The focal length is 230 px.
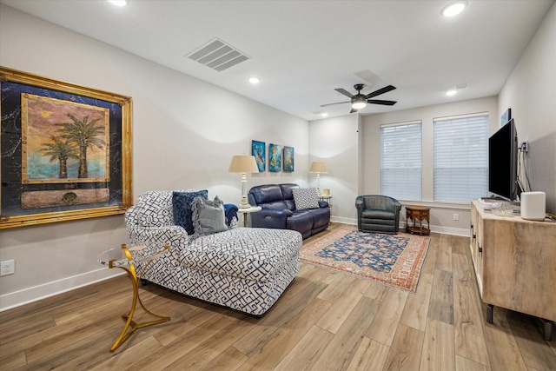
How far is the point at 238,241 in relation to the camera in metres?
2.20

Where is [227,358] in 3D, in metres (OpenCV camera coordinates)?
(-0.33, 1.13, 1.52)

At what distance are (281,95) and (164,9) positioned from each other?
2437 millimetres

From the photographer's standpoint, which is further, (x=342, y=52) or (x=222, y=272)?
(x=342, y=52)

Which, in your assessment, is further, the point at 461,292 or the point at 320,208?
the point at 320,208

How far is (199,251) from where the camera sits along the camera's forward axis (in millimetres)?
2066

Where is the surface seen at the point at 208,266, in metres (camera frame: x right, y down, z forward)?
(-0.61, 0.70, 2.02)

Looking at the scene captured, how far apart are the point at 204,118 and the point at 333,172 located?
3.47 metres

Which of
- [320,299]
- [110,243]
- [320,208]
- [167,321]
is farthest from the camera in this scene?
[320,208]

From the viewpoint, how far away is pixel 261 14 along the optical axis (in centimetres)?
211

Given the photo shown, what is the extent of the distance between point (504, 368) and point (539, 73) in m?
2.62

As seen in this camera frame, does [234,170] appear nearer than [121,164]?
No

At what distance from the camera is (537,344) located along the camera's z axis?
5.33 ft

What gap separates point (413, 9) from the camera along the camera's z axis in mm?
2018

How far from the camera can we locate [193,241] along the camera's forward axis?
90.1 inches

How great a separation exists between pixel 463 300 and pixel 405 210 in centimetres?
312

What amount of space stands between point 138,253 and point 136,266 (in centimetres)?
15

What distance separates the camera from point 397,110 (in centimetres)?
523

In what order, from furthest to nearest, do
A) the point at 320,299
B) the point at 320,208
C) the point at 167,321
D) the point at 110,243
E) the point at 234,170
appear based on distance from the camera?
the point at 320,208 → the point at 234,170 → the point at 110,243 → the point at 320,299 → the point at 167,321

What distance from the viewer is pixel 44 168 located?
2.22 metres

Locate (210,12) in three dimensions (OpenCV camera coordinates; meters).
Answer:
(-0.61, -1.56, 2.09)

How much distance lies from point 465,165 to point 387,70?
111 inches

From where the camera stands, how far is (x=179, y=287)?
88.8 inches
